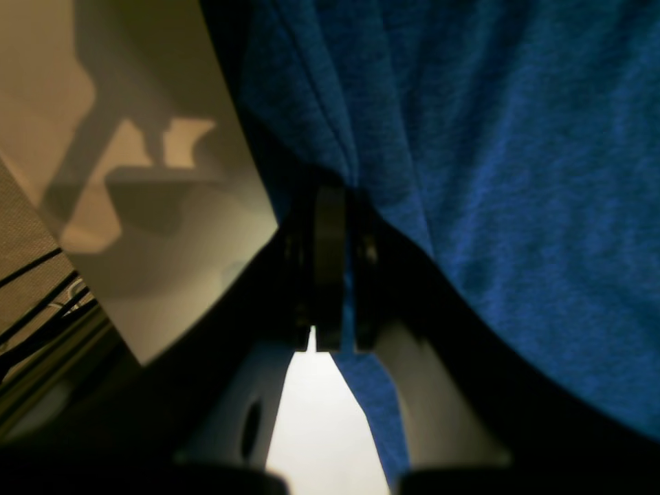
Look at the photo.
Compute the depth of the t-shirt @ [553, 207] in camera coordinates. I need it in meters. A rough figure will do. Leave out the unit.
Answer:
0.12
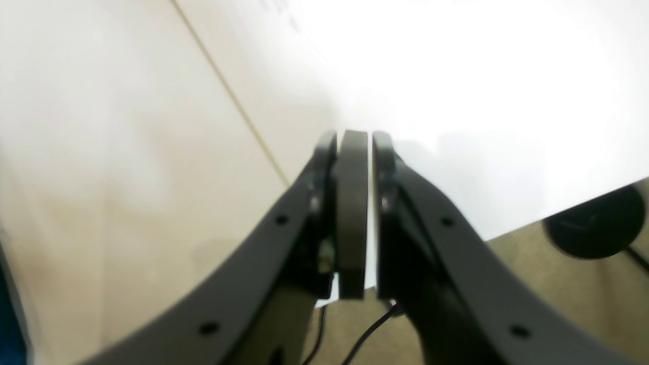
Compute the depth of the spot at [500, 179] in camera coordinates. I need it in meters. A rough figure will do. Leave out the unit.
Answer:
0.15
